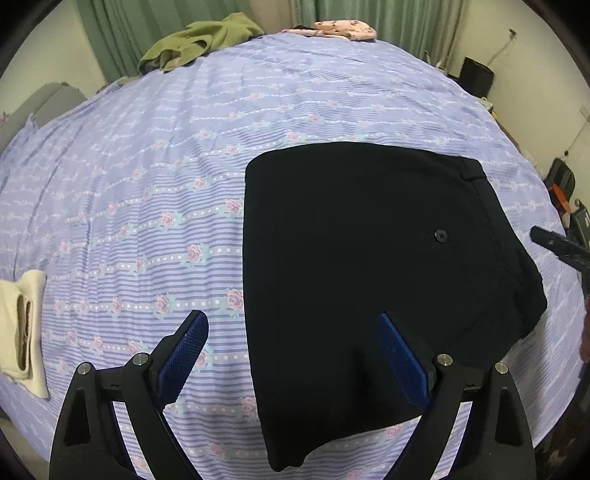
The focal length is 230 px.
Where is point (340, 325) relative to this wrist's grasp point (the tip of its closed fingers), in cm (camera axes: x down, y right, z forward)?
(2.6, 4.0, 4.8)

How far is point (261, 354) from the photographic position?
16.7cm

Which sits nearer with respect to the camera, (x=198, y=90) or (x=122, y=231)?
(x=122, y=231)

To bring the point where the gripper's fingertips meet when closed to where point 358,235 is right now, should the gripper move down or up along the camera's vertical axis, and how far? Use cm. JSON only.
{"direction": "up", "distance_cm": 5.0}

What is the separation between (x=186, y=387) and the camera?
0.16m

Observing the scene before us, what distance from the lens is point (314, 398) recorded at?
145mm

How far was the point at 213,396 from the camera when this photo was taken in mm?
160

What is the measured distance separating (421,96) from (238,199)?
491 millimetres

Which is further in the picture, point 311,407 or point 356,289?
point 356,289

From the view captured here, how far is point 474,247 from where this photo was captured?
211 millimetres

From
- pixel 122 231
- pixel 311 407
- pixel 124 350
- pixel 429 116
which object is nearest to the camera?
pixel 311 407

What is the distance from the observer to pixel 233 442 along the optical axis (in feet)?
0.47

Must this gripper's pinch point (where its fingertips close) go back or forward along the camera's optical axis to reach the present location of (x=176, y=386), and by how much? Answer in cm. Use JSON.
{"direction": "back", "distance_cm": 6.2}

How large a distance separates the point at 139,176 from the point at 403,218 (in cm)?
37.2

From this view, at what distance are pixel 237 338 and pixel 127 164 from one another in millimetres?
349

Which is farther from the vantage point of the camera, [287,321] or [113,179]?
[113,179]

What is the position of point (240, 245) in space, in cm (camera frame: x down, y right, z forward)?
(-0.6, -5.0, 21.9)

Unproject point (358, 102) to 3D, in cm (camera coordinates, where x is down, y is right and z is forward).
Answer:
(-27.1, 12.2, 33.7)

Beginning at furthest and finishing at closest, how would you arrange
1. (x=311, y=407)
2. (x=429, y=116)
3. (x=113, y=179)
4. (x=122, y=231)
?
(x=429, y=116), (x=113, y=179), (x=122, y=231), (x=311, y=407)

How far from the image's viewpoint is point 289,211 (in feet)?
0.74

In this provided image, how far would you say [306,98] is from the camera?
0.34m

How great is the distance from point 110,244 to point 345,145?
1.096 ft

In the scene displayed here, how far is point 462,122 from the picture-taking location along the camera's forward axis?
0.35m

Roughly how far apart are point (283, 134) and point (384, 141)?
148mm

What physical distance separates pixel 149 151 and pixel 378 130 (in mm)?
372

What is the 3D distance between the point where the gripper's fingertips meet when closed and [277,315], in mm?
57

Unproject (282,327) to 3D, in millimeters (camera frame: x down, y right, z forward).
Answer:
(62, -8, 179)
